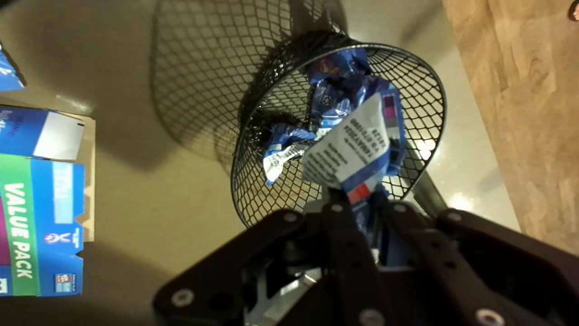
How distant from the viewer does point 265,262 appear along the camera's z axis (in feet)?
0.340

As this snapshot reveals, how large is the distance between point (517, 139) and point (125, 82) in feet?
6.428

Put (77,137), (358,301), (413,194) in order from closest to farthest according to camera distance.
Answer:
(358,301) < (77,137) < (413,194)

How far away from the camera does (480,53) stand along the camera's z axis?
4.493 feet

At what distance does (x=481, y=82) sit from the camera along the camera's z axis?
57.39 inches

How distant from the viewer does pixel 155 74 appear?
297 millimetres

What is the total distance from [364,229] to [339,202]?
0.021 m

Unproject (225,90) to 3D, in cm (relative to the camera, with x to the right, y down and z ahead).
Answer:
(-6.4, -7.2, 32.2)

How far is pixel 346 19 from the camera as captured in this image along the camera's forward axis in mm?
311

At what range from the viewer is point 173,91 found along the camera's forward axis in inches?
12.21

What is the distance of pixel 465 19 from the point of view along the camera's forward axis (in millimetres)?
1267

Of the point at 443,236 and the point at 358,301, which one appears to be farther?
the point at 443,236

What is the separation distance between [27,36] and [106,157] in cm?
12.0

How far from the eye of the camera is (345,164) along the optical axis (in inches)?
5.52

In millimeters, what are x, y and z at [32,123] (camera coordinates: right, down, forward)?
(-213, -33, 273)

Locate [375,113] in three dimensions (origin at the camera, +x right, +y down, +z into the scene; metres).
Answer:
(0.035, -0.021, 0.138)

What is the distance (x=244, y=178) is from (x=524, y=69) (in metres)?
1.613

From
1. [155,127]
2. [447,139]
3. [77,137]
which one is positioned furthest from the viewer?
[447,139]

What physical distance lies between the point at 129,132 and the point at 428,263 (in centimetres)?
30.9

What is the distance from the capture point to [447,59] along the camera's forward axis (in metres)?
0.363

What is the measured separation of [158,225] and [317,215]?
1.058ft

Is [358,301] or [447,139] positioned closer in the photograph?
[358,301]

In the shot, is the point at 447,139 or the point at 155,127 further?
the point at 447,139
